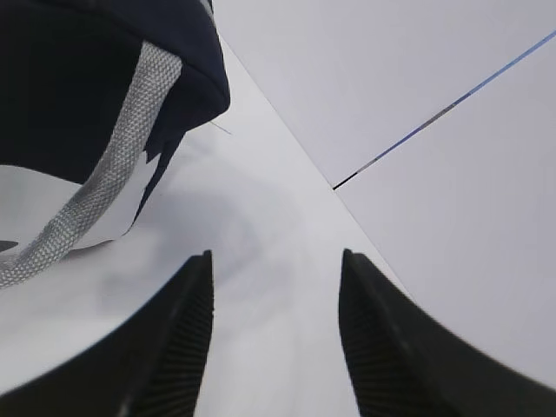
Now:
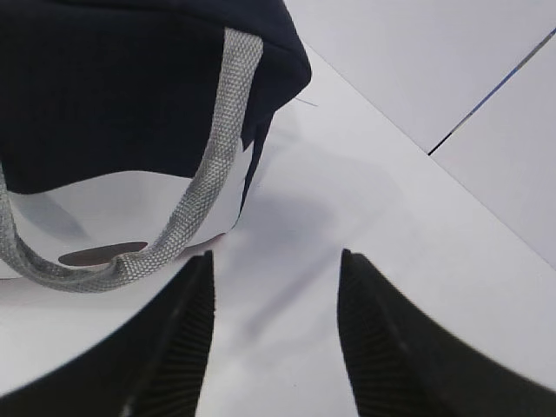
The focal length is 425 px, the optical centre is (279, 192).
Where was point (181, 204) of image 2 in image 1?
[61, 214]
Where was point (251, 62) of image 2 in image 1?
[166, 81]
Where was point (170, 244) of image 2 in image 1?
[40, 257]
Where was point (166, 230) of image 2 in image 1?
[37, 241]
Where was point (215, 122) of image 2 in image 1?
[115, 135]
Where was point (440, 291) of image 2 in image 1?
[321, 323]
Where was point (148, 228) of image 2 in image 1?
[20, 229]
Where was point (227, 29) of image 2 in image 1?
[145, 43]
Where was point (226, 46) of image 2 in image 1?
[141, 60]
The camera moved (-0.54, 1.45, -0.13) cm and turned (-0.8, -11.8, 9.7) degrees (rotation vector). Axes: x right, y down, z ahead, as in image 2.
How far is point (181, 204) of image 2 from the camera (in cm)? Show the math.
Same point in image 1: (61, 214)
Lens distortion: small
With the camera's turn undone = (61, 214) rotated by (0.8, 11.8, -9.7) degrees = (168, 233)
Parallax in y = 233 - 204 = 29 px
Pixels from centre = 233 - 192 = 41 px
Depth = (focal length × move down - pixels from centre × move ahead) / parallax = (425 × 1.45 - 41 × (-0.13)) / 29 = (616.25 - (-5.33)) / 29 = 621.58 / 29 = 21.4 cm
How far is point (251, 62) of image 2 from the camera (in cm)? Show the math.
Same point in image 1: (166, 81)
Lens distortion: small
With the camera's turn undone = (166, 81) rotated by (0.8, 11.8, -9.7) degrees = (239, 92)
Parallax in y = 92 - 62 = 30 px
Pixels from centre = 92 - 192 = -100 px
Depth = (focal length × move down - pixels from centre × move ahead) / parallax = (425 × 1.45 - (-100) × (-0.13)) / 30 = (616.25 - 13) / 30 = 603.25 / 30 = 20.1 cm
